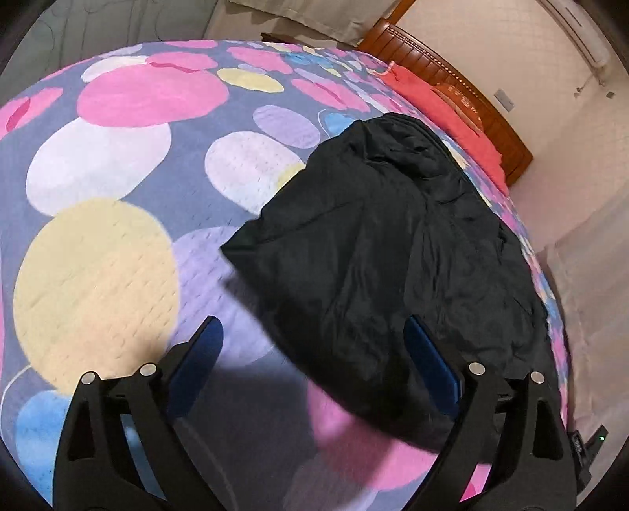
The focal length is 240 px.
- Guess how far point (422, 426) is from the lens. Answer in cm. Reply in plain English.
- Roughly 10.5 cm.
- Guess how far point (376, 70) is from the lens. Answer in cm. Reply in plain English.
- Roughly 106.7 cm.
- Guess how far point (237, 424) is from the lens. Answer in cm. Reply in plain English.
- Roughly 8.4 cm.
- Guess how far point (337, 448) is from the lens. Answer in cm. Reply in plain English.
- Roughly 9.7 cm.
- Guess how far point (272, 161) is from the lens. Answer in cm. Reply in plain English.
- Roughly 18.3 cm.
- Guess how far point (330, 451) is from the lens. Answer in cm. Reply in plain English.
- Roughly 9.4 cm.
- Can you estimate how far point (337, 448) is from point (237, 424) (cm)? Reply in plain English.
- Roughly 5.4 cm.
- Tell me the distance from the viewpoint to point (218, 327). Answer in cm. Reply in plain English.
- 9.6 cm, roughly.
